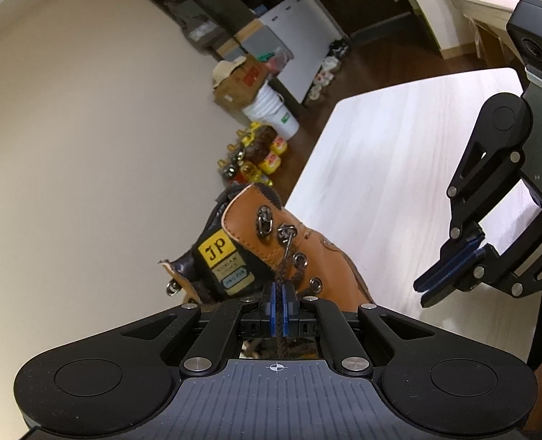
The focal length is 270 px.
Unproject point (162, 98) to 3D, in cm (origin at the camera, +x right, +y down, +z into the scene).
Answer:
(-75.9, -85.3, 163.5)

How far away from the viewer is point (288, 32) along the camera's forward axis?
2019 millimetres

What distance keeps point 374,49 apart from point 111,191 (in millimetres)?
2490

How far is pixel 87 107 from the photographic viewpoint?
4.206 ft

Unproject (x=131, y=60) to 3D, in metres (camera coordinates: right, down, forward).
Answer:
(-0.979, -1.114, 1.443)

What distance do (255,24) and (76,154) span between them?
5.676ft

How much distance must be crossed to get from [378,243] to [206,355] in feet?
0.787

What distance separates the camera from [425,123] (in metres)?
0.294

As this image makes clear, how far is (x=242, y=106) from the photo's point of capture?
1885mm

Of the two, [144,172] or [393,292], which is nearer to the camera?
[393,292]

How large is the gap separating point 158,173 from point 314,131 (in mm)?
1126

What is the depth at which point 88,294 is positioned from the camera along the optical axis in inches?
50.65

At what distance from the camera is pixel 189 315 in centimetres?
7.9

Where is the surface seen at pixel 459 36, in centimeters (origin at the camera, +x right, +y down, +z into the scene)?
(121.2, -119.1, 108.9)

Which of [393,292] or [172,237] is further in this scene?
[172,237]

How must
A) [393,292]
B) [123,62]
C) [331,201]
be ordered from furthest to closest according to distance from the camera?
[123,62] → [331,201] → [393,292]

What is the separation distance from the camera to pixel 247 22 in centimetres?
184.0

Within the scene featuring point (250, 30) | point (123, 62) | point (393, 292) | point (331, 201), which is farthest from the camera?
point (250, 30)

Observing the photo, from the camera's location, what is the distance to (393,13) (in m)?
2.061

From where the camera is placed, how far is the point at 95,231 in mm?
1346

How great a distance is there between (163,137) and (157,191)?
14.50 inches

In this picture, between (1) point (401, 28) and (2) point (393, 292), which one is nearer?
(2) point (393, 292)

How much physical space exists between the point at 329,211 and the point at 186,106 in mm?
1776
